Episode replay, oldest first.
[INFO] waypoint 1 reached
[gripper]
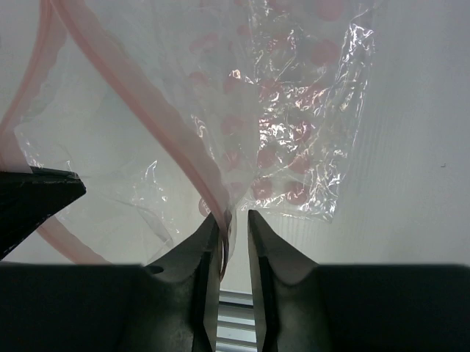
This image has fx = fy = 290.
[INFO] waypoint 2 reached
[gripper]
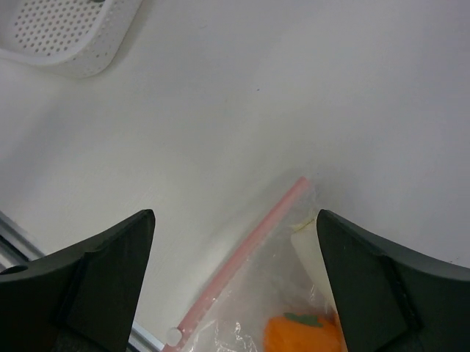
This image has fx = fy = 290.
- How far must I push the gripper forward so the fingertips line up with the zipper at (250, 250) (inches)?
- 3.6 inches
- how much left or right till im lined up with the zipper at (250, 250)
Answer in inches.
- 0.7 inches right
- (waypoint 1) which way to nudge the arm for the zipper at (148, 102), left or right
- left
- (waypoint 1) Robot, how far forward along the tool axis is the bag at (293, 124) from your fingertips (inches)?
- 6.7 inches
